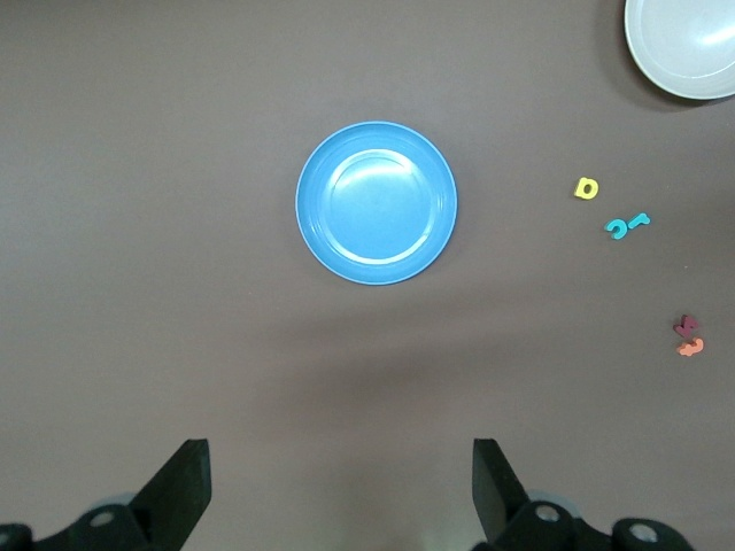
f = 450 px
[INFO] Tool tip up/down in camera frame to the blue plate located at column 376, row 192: Up.
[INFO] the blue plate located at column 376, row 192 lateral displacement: 1.6 centimetres to the right.
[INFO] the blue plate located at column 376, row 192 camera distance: 56.1 centimetres.
